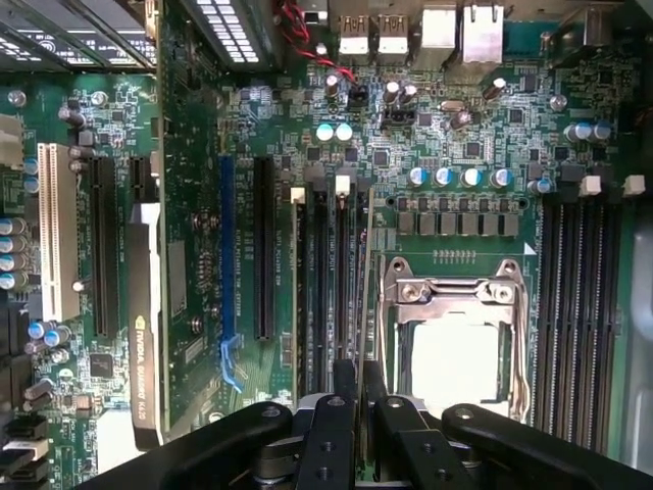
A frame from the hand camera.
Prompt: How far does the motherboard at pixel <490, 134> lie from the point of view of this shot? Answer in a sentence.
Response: Seen from the camera, the motherboard at pixel <490, 134> lies at a depth of 19.8 centimetres.

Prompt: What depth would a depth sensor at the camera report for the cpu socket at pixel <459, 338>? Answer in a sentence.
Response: Seen from the camera, the cpu socket at pixel <459, 338> lies at a depth of 19.9 centimetres.

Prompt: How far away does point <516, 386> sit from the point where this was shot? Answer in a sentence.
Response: The picture puts point <516, 386> at a depth of 20.4 centimetres.

